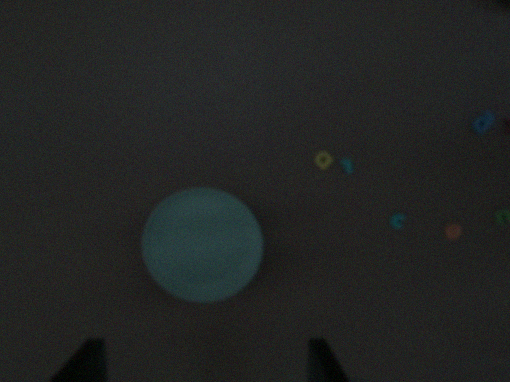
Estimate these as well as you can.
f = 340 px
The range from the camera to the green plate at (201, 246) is 584 millimeters.
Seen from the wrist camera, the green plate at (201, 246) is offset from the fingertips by 38 millimeters left.
